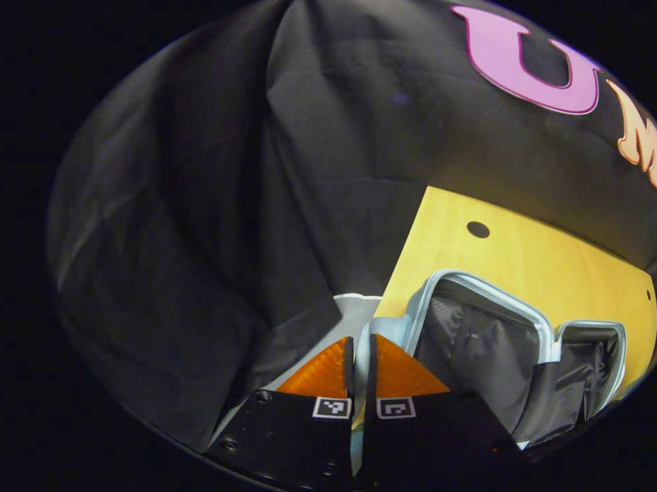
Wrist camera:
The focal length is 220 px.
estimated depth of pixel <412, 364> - 3.8 in
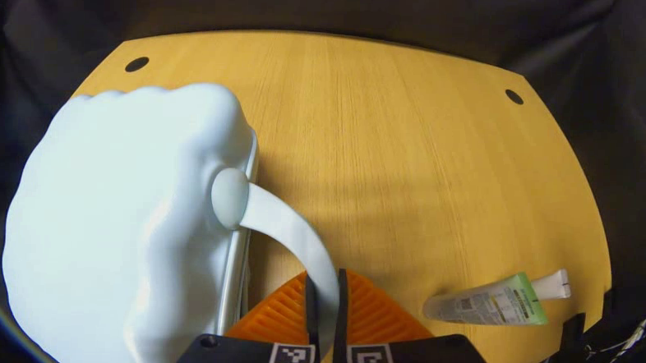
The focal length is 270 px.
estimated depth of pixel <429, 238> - 10.4 in
